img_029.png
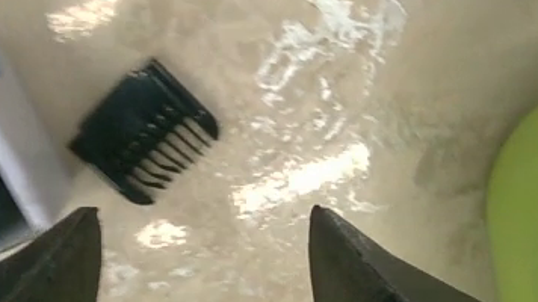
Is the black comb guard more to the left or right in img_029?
left
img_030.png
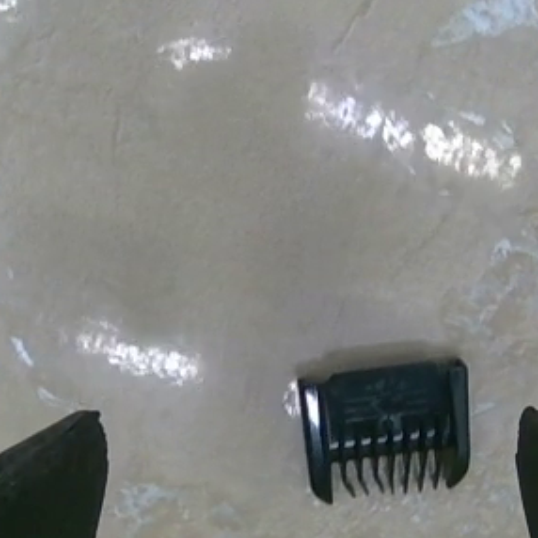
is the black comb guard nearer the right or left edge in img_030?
right
